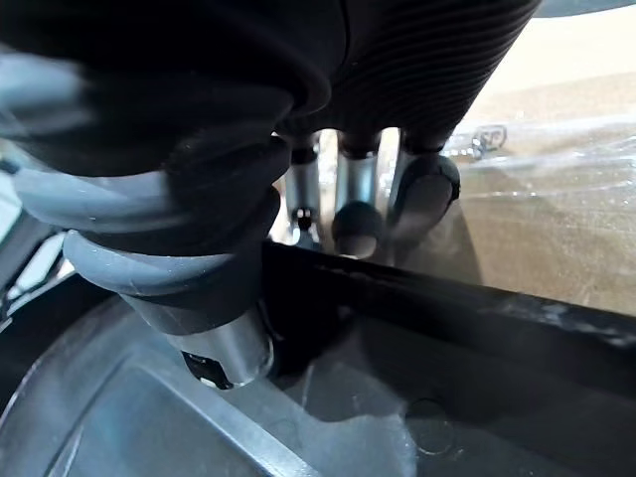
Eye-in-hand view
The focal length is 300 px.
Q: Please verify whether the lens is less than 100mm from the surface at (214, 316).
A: Yes
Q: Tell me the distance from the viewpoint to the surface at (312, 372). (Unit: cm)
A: 9.1cm
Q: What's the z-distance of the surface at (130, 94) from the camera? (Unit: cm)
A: 3.4cm
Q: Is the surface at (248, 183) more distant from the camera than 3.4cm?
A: Yes
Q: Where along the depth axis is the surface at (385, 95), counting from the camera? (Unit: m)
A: 0.067m
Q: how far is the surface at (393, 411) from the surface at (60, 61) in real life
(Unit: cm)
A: 9.2cm
